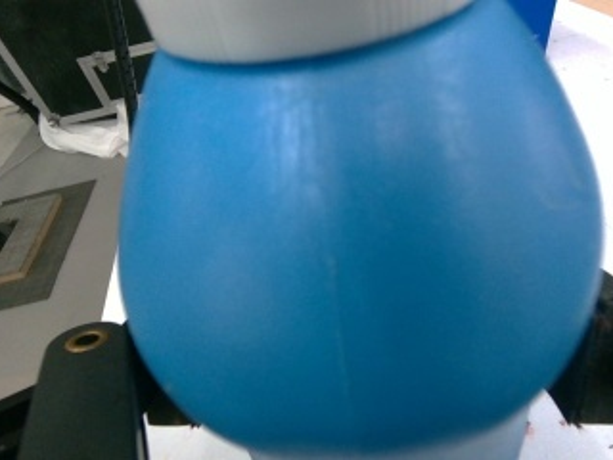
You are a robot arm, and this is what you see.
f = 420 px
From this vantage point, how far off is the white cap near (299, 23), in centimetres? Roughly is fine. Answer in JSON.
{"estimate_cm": 5}
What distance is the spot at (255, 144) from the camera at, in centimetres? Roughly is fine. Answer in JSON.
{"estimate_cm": 5}
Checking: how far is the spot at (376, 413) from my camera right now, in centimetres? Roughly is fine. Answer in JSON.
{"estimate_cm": 6}
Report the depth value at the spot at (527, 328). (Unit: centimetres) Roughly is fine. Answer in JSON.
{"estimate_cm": 5}
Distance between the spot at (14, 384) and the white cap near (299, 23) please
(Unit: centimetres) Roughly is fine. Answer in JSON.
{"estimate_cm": 132}
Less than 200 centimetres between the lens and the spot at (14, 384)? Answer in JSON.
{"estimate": true}
